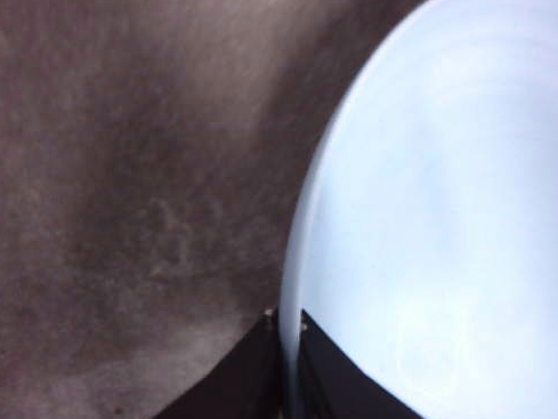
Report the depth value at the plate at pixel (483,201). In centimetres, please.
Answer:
17.2 cm
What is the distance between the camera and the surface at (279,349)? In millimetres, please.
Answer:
112 mm
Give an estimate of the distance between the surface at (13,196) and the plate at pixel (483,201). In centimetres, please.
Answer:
14.2 cm
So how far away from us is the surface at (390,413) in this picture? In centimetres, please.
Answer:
8.1 cm
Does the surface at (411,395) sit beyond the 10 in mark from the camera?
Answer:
No
